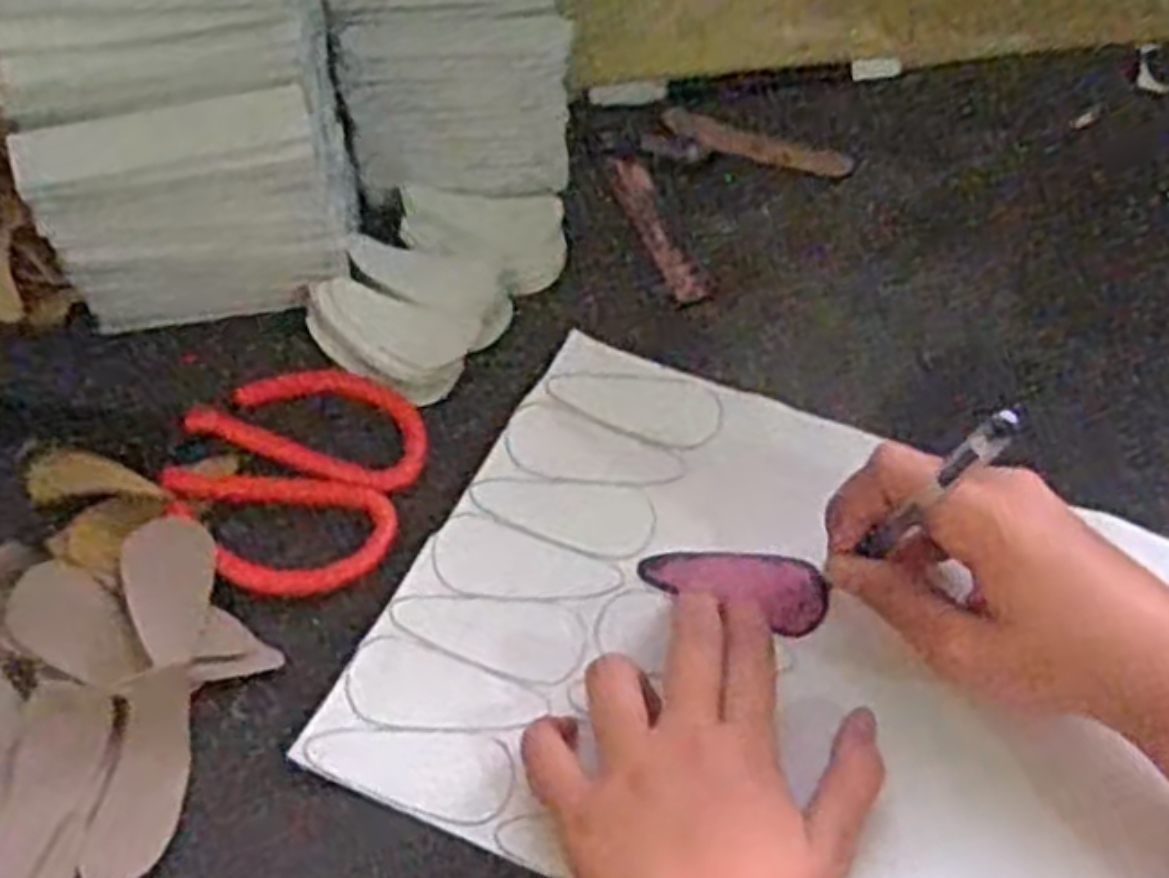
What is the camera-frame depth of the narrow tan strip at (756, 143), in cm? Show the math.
Edge pixels: (660, 122), (850, 174)
Real size parallel to the image plane ≈ 9.1 cm
Size in the image = √((850 - 660)² + (174 - 122)²) = 197 px
Focal length ≈ 1180 px
Distance from the camera = focal length × real size / size in the image = 1180 × 9.1 / 197 = 54.5 cm
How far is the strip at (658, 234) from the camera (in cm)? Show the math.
Edge pixels: (617, 156), (693, 306)
Real size parallel to the image plane ≈ 7.5 cm
Size in the image = √((693 - 617)² + (306 - 156)²) = 168 px
Distance from the camera = focal length × real size / size in the image = 1180 × 7.5 / 168 = 52.7 cm
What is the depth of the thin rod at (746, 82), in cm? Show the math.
Edge pixels: (583, 100), (907, 69)
Real size parallel to the image plane ≈ 15.5 cm
Size in the image = √((907 - 583)² + (100 - 69)²) = 325 px
Distance from the camera = focal length × real size / size in the image = 1180 × 15.5 / 325 = 56.3 cm
